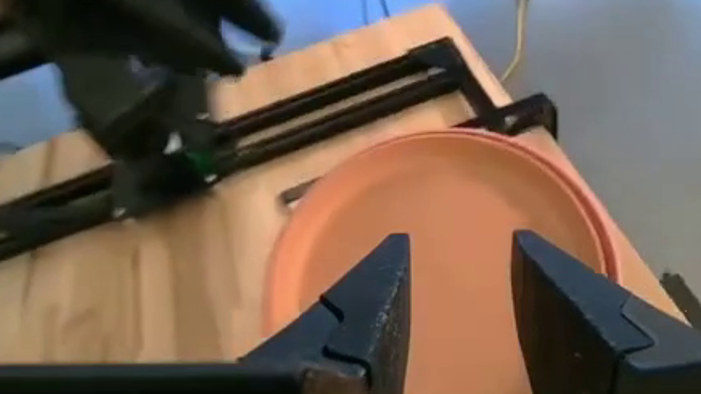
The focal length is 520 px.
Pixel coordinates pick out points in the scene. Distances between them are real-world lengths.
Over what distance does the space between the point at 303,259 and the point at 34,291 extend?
0.43 m

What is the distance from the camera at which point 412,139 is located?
1.117 feet

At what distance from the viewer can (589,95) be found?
167.2 cm

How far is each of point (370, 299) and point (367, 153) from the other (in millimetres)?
270

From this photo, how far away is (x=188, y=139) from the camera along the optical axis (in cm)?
63.4

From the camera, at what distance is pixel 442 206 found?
13.52 inches

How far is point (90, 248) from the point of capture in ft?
2.05

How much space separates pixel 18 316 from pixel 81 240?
0.310 feet

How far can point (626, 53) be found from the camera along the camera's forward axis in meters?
1.74

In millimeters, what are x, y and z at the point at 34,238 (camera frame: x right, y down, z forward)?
(-359, 46, 645)

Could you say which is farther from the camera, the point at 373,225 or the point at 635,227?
the point at 635,227

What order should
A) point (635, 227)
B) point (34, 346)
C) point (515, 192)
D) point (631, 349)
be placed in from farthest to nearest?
point (635, 227) → point (34, 346) → point (515, 192) → point (631, 349)

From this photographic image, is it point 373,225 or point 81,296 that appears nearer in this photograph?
point 373,225

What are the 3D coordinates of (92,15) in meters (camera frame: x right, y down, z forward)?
(-0.104, -0.074, 0.219)

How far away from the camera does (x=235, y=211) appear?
605 millimetres

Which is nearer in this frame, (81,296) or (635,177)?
(81,296)

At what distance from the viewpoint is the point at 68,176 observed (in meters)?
0.69

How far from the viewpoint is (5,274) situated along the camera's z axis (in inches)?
24.96

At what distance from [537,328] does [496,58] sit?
1.94m

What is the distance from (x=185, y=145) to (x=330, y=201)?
344 mm

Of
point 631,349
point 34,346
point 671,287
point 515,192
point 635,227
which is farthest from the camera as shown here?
point 635,227

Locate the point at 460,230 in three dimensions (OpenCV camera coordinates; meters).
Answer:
(0.073, 0.022, 0.338)
